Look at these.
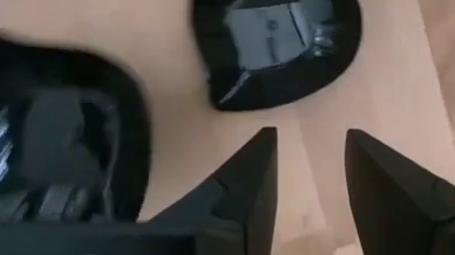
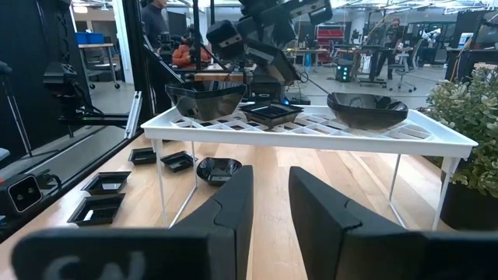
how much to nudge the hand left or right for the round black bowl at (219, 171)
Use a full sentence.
Compared with the fingertips, the round black bowl at (219, 171) sits off to the side by 6.6 cm to the left.

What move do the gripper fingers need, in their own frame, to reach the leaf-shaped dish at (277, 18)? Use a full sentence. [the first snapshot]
My fingers reach the leaf-shaped dish at (277, 18) once I move 1.2 cm to the left, 2.1 cm up and 10.0 cm forward.

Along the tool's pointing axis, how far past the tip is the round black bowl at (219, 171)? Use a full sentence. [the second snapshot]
Along the gripper's pointing direction, the round black bowl at (219, 171) lies ahead of the fingertips by 31.3 cm.

